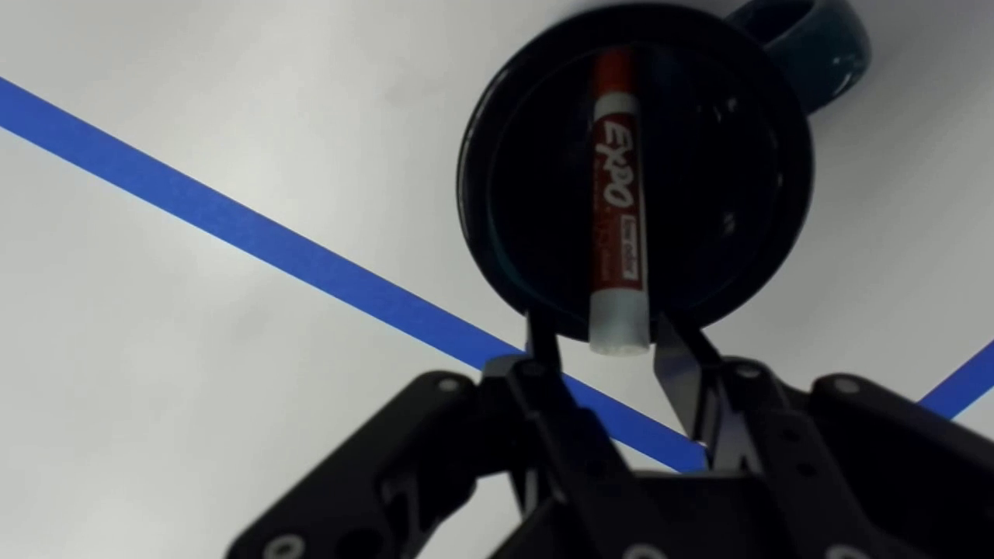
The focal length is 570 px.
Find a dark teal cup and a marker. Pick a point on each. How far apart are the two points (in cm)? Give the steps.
Dark teal cup: pixel (796, 163), depth ~ 16.3 cm
Marker: pixel (618, 193), depth ~ 17.7 cm
Difference in the image plane ~ 4.8 cm
Depth difference = 17.7 - 16.3 = 1.4 cm
Total distance = sqrt(difference in the image plane**2 + depth difference**2) = sqrt(4.8**2 + 1.4**2) = 5.0 cm
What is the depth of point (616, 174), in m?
0.180
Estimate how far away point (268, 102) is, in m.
0.246
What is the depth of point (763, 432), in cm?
9.7
